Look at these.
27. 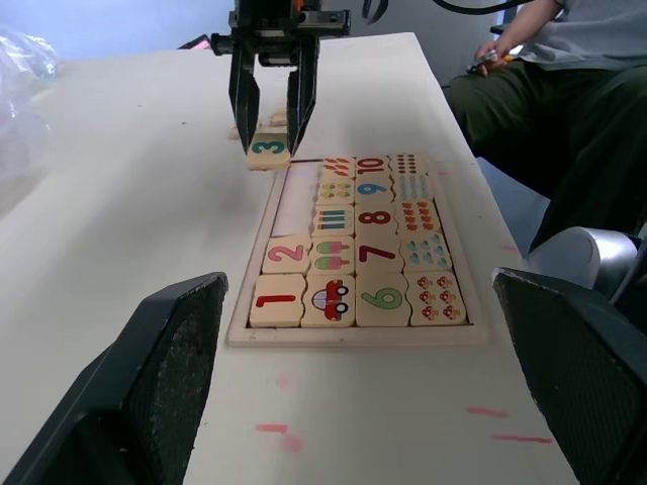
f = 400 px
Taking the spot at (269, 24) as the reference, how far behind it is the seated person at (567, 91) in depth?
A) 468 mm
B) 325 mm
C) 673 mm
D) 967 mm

C) 673 mm

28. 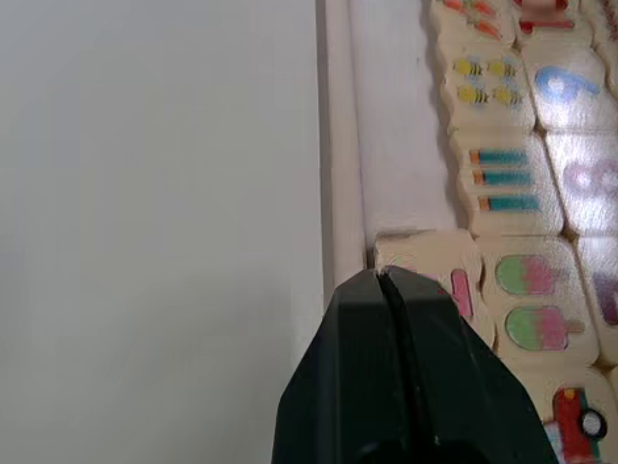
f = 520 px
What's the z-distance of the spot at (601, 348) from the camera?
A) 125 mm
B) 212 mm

A) 125 mm

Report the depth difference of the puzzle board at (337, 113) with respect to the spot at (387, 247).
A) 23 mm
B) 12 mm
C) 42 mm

A) 23 mm

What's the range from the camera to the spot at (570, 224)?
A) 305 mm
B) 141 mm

B) 141 mm

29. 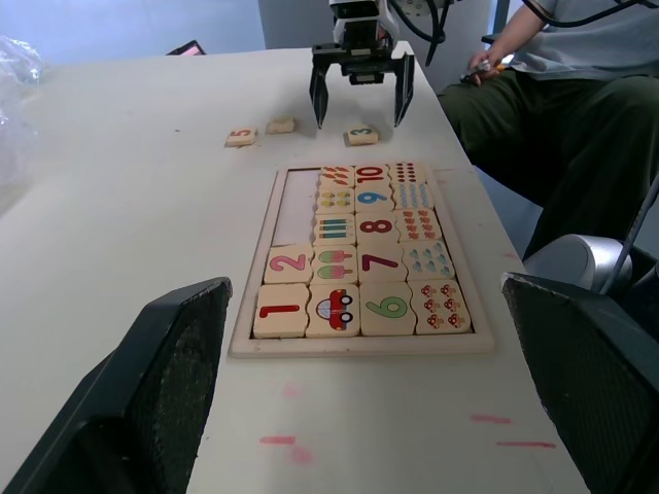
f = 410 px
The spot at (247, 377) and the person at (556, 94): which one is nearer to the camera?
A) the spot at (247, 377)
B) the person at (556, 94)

A) the spot at (247, 377)

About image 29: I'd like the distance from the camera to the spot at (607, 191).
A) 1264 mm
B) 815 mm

B) 815 mm

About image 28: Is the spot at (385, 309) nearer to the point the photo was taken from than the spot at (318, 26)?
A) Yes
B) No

A) Yes

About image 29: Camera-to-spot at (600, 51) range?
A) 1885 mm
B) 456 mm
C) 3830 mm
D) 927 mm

D) 927 mm

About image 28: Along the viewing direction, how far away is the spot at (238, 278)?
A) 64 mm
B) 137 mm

B) 137 mm

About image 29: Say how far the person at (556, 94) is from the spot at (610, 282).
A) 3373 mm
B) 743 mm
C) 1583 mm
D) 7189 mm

B) 743 mm

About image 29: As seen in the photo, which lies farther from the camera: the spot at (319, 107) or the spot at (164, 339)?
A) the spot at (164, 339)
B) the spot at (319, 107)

B) the spot at (319, 107)

